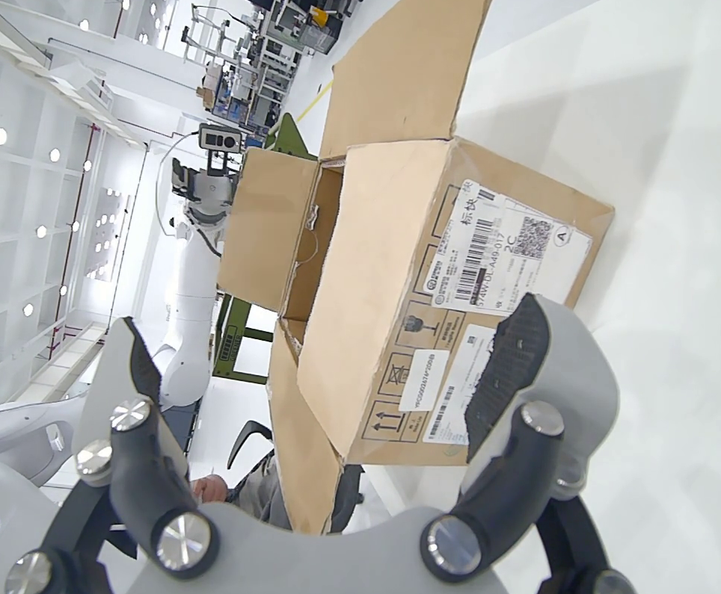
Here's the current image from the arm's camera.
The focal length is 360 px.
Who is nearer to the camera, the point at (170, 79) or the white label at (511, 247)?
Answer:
the white label at (511, 247)
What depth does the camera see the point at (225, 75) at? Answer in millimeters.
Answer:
~5226 millimeters
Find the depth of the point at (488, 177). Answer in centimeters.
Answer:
~22.6 centimeters
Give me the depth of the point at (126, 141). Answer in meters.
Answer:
~6.014 meters
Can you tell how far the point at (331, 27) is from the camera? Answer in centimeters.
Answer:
~392.3 centimeters
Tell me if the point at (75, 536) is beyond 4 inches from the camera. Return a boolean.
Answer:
false
